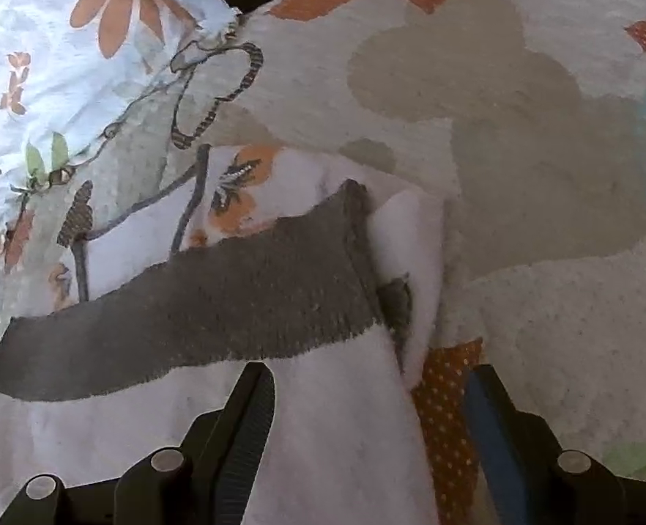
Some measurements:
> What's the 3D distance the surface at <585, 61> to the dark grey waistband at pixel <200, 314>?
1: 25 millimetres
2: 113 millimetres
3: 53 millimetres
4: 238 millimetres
4
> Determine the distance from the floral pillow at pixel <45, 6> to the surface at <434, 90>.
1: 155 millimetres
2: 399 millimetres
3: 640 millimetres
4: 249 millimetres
2
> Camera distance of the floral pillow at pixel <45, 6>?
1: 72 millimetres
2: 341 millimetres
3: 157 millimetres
2
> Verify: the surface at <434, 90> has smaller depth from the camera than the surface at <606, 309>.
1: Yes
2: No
2
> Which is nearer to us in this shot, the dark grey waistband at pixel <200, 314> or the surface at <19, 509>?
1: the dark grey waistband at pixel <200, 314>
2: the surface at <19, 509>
2
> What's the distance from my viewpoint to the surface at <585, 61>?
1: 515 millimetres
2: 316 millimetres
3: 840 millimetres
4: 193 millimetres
4
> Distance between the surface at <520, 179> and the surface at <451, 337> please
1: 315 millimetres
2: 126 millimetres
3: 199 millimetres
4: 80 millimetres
4
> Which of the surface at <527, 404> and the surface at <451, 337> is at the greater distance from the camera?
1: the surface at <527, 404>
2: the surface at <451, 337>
2
